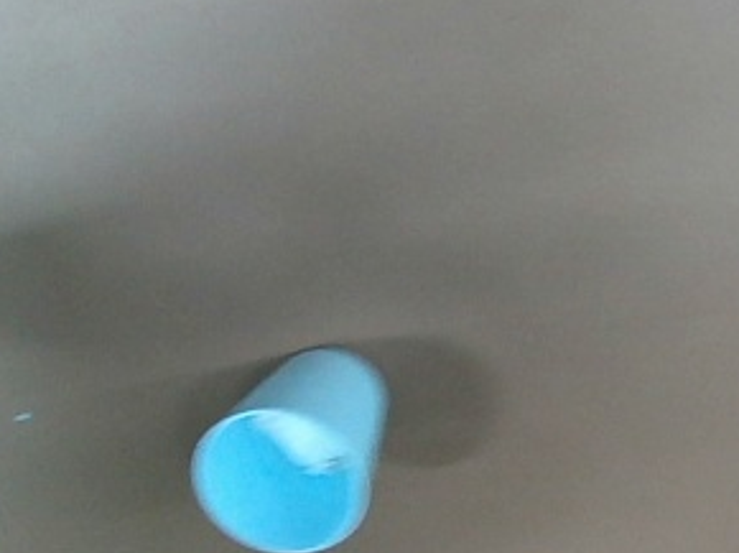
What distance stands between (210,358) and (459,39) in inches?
8.46

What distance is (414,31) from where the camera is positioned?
437 mm

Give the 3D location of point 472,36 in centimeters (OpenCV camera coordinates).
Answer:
(4.6, -10.6, 43.1)

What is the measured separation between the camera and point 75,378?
0.560 metres

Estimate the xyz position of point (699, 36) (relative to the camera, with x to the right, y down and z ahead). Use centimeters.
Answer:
(14.2, -10.3, 40.5)

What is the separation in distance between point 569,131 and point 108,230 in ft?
0.776

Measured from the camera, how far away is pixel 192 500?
57.5 cm

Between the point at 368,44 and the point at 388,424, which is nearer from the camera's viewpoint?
the point at 368,44

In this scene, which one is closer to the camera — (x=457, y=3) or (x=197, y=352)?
(x=457, y=3)

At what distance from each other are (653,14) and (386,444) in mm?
260

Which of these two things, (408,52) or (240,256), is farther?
(240,256)

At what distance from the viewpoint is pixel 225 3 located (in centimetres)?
45.4

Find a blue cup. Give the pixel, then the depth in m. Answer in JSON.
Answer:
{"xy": [289, 454], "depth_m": 0.509}

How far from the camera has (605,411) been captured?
0.488m

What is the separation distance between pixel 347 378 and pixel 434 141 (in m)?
0.124

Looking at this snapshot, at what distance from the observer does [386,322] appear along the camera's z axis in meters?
0.499

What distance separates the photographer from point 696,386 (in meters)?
0.469

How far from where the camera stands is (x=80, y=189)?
0.512 metres
